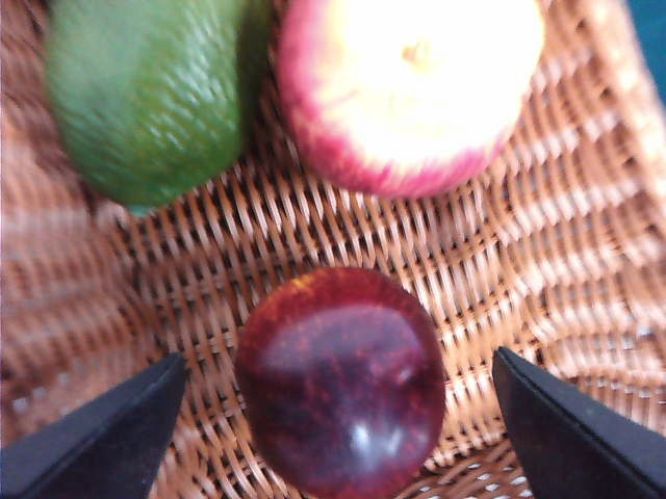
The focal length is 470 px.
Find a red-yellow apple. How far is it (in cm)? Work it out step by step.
Location: (411, 84)
Edges: (281, 98), (527, 98)
Apparent span = 527 - 281 = 246 px
True span ≈ 6.2 cm
Distance = focal length × true span / apparent span = 470 × 6.2 / 246 = 11.8 cm
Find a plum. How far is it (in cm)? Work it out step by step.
Location: (342, 386)
Edges: (237, 383), (444, 383)
Apparent span = 444 - 237 = 207 px
True span ≈ 5.4 cm
Distance = focal length × true span / apparent span = 470 × 5.4 / 207 = 12.3 cm
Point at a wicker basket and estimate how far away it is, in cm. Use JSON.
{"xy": [520, 239], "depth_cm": 17.4}
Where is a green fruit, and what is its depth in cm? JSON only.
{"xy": [147, 87], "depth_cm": 11.6}
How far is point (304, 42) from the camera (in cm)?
11.1
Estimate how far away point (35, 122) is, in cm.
14.4
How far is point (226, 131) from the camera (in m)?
0.131
